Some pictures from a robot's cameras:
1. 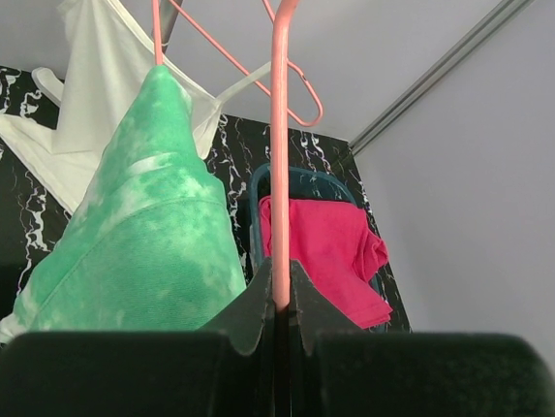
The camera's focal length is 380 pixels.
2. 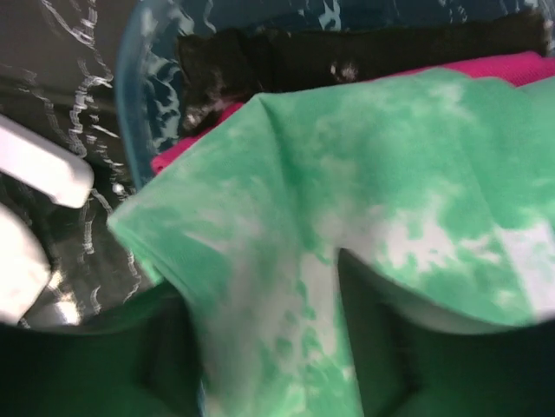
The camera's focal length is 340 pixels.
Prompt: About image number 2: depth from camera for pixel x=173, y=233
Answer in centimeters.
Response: Close to 10.7 cm.

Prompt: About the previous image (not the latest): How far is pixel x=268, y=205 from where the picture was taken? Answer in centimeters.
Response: Around 65.8 cm.

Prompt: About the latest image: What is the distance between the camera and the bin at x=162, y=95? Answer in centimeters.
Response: Depth: 25.7 cm.

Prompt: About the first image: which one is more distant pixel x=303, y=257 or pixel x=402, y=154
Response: It's pixel x=402, y=154.

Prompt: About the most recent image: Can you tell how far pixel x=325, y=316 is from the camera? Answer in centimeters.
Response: Somewhere near 15.1 cm.

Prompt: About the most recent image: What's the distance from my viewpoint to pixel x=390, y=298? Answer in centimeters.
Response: Somewhere near 8.8 cm.

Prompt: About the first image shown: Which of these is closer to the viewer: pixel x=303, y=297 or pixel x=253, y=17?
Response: Pixel x=303, y=297 is closest.

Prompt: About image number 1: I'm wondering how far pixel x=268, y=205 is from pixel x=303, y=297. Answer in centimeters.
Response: Just about 55.9 cm.

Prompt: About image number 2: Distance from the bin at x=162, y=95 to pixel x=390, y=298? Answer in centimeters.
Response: Roughly 23.4 cm.

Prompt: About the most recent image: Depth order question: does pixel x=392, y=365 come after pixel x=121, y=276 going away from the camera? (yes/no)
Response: No

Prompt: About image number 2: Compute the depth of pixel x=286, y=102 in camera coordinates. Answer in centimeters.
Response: The depth is 15.9 cm.

